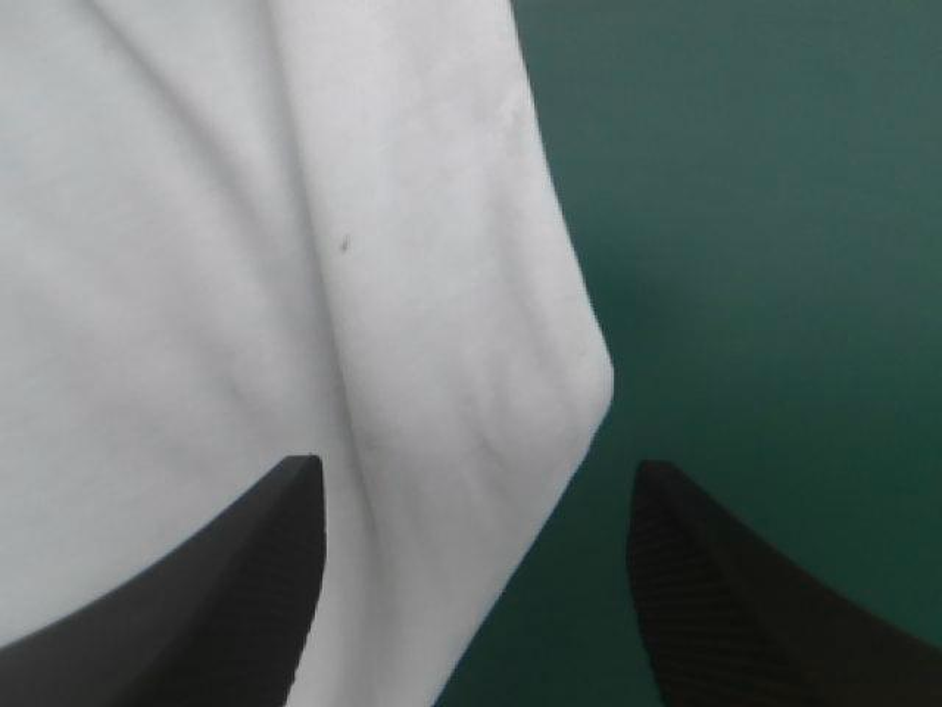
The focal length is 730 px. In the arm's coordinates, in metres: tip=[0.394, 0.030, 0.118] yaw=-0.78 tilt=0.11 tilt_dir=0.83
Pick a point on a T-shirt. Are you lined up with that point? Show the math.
T-shirt: pixel (296, 265)
Going straight down, the gripper lands at: (476, 415)
Error right in the image ≈ -0.039 m
Error up in the image ≈ 0.033 m
Image right, in the arm's axes = (cos(yaw), sin(yaw)) = (cos(-0.78), sin(-0.78)) = (0.711, -0.703)
Image up, in the arm's axes = (-sin(yaw), cos(yaw)) = (0.703, 0.711)
Move = error right × image right + error up × image up = -0.039 × (0.711, -0.703) + 0.033 × (0.703, 0.711) = (-0.005, 0.051) m
New position = tip + move = (0.394, 0.030) + (-0.005, 0.051) = (0.389, 0.081) m
Length of the move = √((-0.005)² + 0.051²) = 0.051 m
Lined up (within 0.02 m)? 0.051 ≥ 0.02, so no
